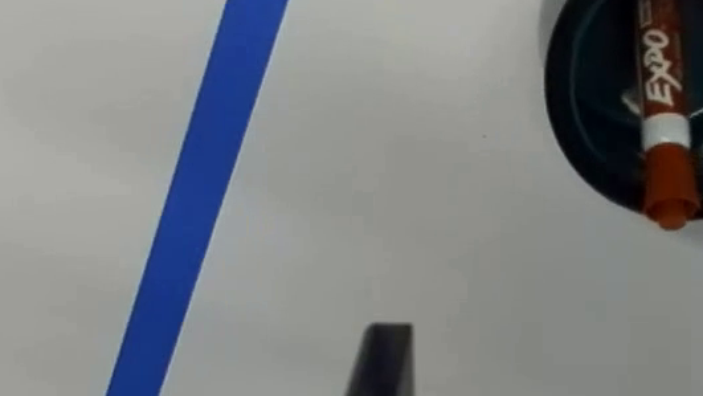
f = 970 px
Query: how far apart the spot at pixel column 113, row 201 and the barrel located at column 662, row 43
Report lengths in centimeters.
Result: about 25.2 centimeters
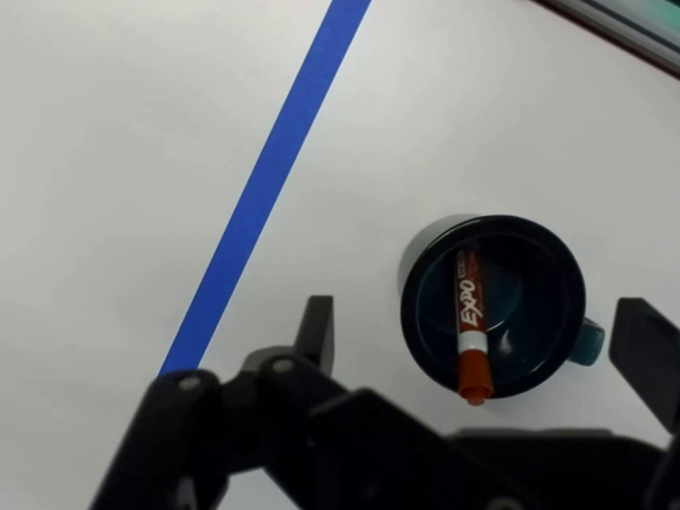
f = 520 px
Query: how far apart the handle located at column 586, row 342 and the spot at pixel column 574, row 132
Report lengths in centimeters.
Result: about 14.8 centimeters
